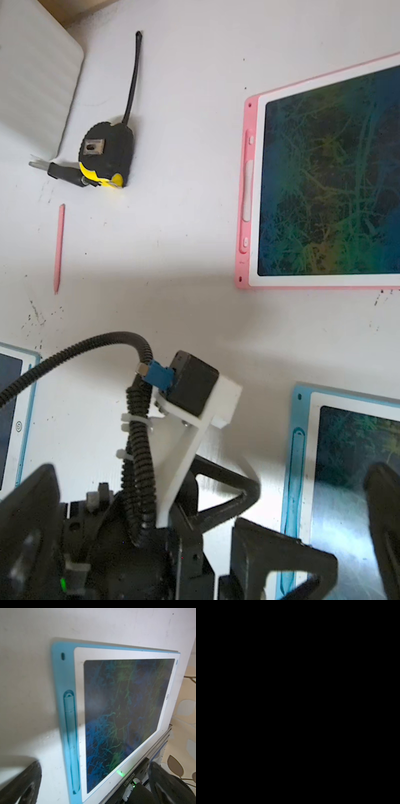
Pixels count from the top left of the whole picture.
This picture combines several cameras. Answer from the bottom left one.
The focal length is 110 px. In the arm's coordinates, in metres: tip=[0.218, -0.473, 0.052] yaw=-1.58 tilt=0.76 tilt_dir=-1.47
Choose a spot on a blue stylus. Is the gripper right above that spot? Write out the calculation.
Blue stylus: pixel (70, 718)
Spot straight below the gripper: (76, 748)
Offset right in the picture ≈ -0.003 m
Offset up in the picture ≈ 0.035 m
Picture right, in the arm's axes = (cos(yaw), sin(yaw)) = (cos(-1.58), sin(-1.58)) = (-0.009, -1.000)
Picture up, in the arm's axes = (-sin(yaw), cos(yaw)) = (1.000, -0.009)
Move = offset right × picture right + offset up × picture up = -0.003 × (-0.009, -1.000) + 0.035 × (1.000, -0.009) = (0.035, 0.003) m
New position = tip + move = (0.218, -0.473) + (0.035, 0.003) = (0.253, -0.470) m
Length of the move = √(0.035² + 0.003²) = 0.035 m
Lined up (within 0.02 m)? 0.035 ≥ 0.02, so no
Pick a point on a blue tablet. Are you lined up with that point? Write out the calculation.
Blue tablet: pixel (63, 676)
Spot straight below the gripper: (76, 748)
Offset right in the picture ≈ -0.006 m
Offset up in the picture ≈ 0.071 m
Picture right, in the arm's axes = (cos(yaw), sin(yaw)) = (cos(-1.58), sin(-1.58)) = (-0.009, -1.000)
Picture up, in the arm's axes = (-sin(yaw), cos(yaw)) = (1.000, -0.009)
Move = offset right × picture right + offset up × picture up = -0.006 × (-0.009, -1.000) + 0.071 × (1.000, -0.009) = (0.071, 0.005) m
New position = tip + move = (0.218, -0.473) + (0.071, 0.005) = (0.289, -0.468) m
Length of the move = √(0.071² + 0.005²) = 0.071 m
Lined up (within 0.02 m)? 0.071 ≥ 0.02, so no
